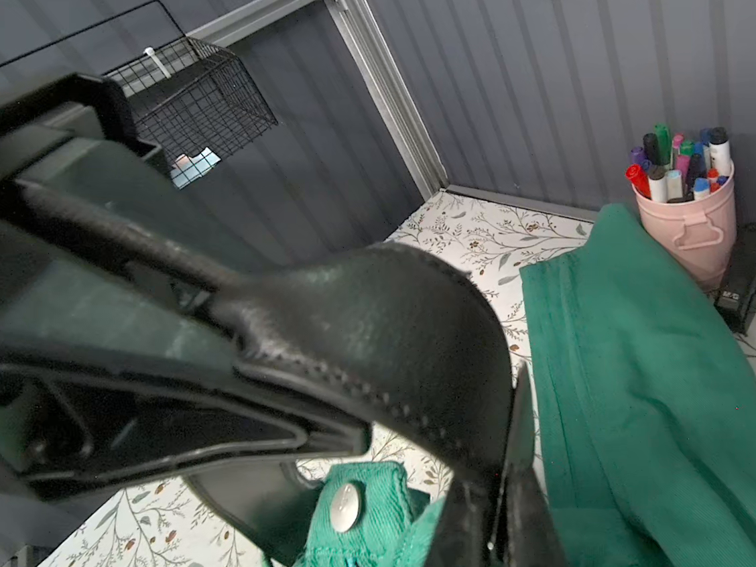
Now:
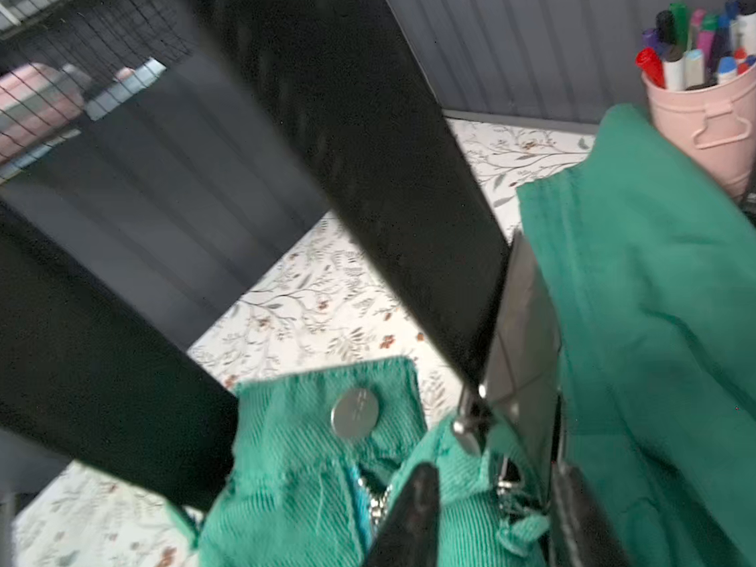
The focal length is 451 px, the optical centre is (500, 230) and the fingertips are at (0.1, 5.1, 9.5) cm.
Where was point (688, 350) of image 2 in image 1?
[668, 432]
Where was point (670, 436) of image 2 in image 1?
[650, 511]
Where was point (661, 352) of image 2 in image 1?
[645, 433]
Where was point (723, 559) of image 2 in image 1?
out of view
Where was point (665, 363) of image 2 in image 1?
[648, 443]
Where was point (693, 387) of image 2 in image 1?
[671, 466]
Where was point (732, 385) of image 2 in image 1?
[704, 467]
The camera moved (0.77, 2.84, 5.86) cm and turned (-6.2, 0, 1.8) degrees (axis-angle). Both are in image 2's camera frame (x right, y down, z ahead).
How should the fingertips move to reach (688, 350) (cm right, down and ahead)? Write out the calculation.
Match in image 1: (668, 432)
Lens distortion: small, but non-square pixels can throw off triangulation
Depth by eye: about 30.7 cm
Right of the camera: about 12.9 cm
Down from the camera: about 7.7 cm
Offset = (right, down, depth) - fingertips = (12.9, 7.7, 30.7) - (0.1, 5.1, 9.5) = (12.8, 2.6, 21.2) cm
Would the fingertips close on that exact spot? no
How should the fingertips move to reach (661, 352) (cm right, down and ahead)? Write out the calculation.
Match in image 1: (645, 433)
Lens distortion: small, but non-square pixels can throw off triangulation
Depth by eye: about 31.8 cm
Right of the camera: about 11.4 cm
Down from the camera: about 8.1 cm
Offset = (right, down, depth) - fingertips = (11.4, 8.1, 31.8) - (0.1, 5.1, 9.5) = (11.3, 3.0, 22.3) cm
Would the fingertips close on that exact spot? no
